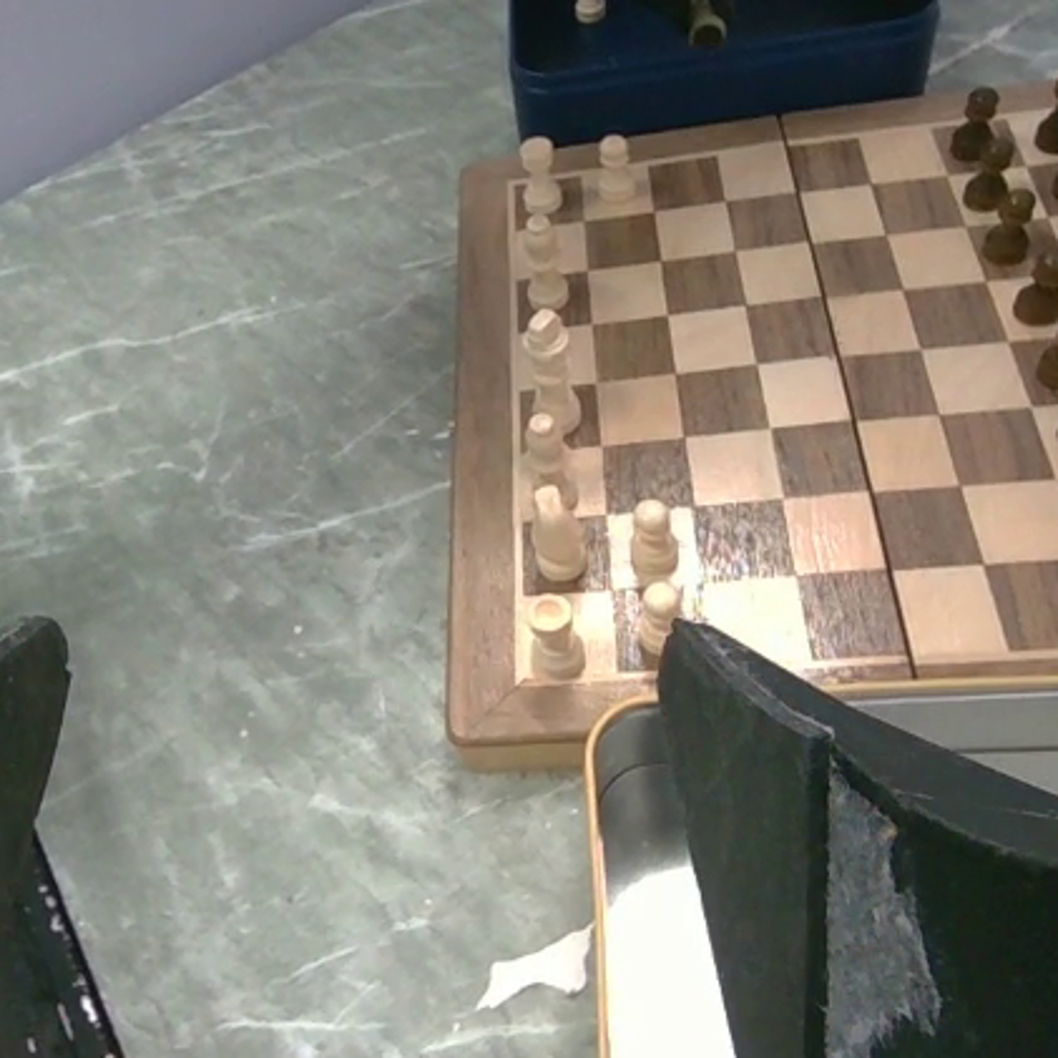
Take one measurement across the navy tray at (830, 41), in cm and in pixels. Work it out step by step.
True size ≈ 20.9 cm
Opposite edges: (511, 28), (936, 28)
Size in pixels = 936 - 511 = 425 px
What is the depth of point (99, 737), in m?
0.406
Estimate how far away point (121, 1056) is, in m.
0.339
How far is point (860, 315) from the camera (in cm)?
40.9
